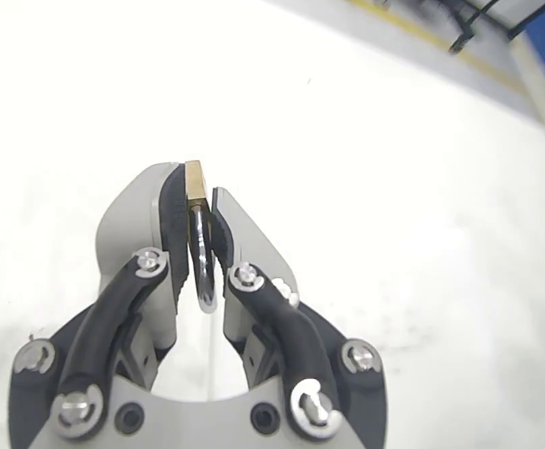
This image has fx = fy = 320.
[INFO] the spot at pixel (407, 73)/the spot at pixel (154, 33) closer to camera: the spot at pixel (154, 33)
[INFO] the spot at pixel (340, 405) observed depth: 7.4 cm
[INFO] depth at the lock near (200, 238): 11.8 cm
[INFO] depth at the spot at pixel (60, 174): 18.2 cm
